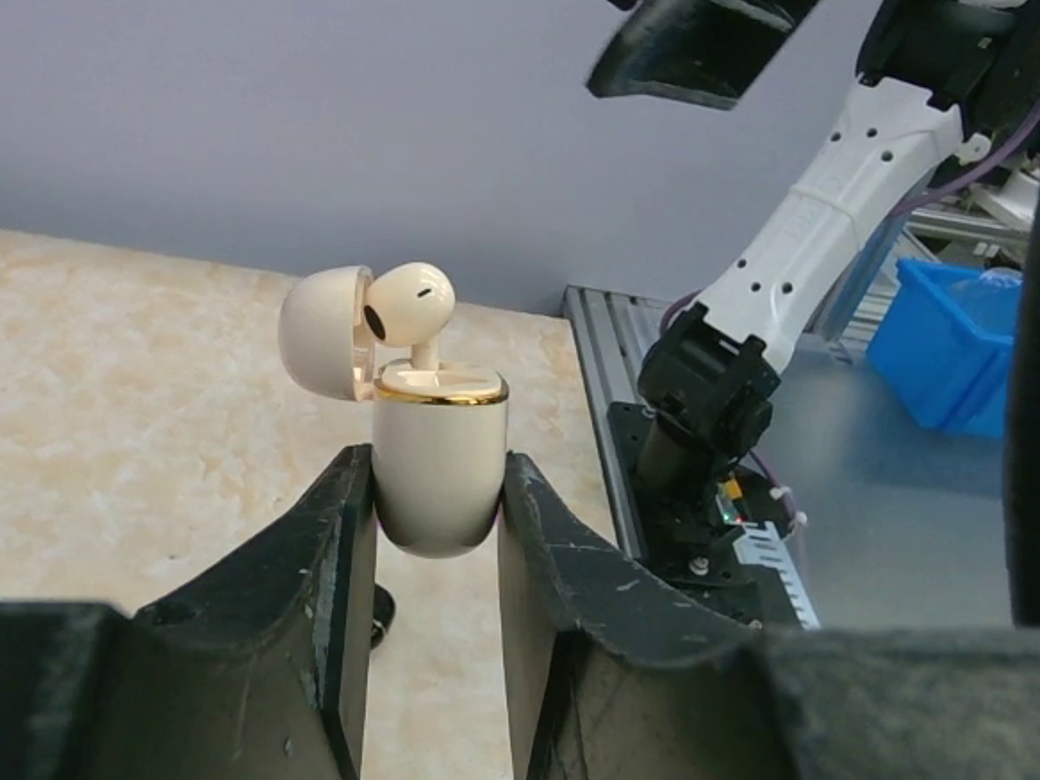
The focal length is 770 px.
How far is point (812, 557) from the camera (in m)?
0.584
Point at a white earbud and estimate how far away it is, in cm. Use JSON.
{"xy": [407, 300], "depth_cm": 12.8}
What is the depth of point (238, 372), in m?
0.652
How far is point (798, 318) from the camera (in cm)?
51.1
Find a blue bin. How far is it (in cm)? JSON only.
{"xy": [939, 359], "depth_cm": 73.9}
